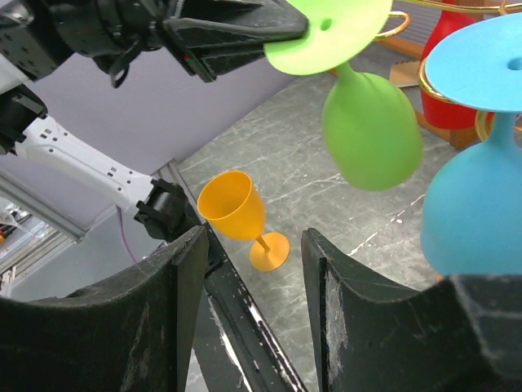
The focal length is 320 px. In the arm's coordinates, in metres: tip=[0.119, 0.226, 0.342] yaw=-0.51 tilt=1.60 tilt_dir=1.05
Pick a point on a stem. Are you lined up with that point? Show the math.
Stem: pixel (265, 247)
Going straight down, the gripper lands at: (375, 378)
Gap right in the picture ≈ -0.137 m
Gap up in the picture ≈ 0.206 m
Picture right, in the arm's axes = (cos(yaw), sin(yaw)) = (cos(-0.51), sin(-0.51)) = (0.873, -0.488)
Picture up, in the arm's axes = (-sin(yaw), cos(yaw)) = (0.488, 0.873)
Move = gap right × picture right + gap up × picture up = -0.137 × (0.873, -0.488) + 0.206 × (0.488, 0.873) = (-0.019, 0.247) m
Target = tip + move = (0.119, 0.226) + (-0.019, 0.247) = (0.100, 0.473) m
Distance to move = √((-0.019)² + 0.247²) = 0.248 m
Lined up (within 0.02 m)? 0.248 ≥ 0.02, so no
